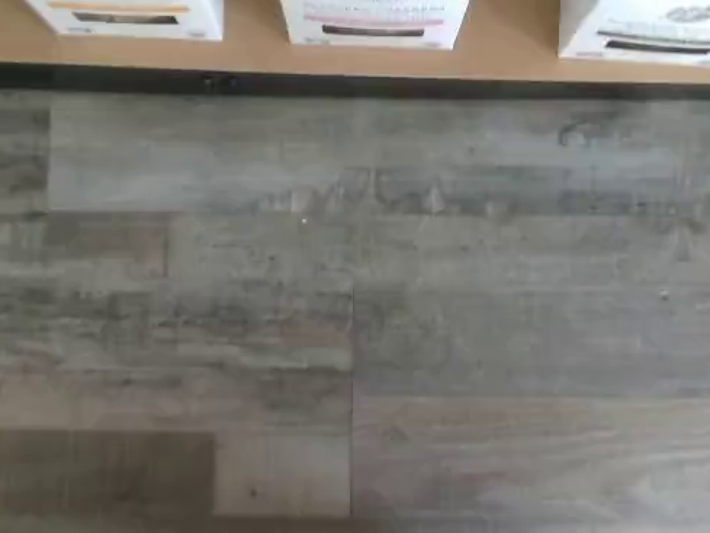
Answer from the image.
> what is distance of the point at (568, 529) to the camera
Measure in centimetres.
68.2
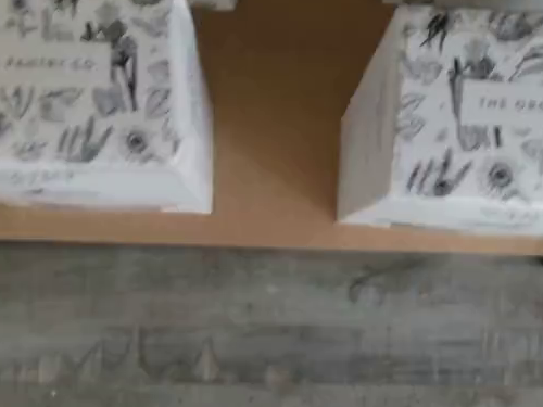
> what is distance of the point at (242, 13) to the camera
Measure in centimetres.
40.8
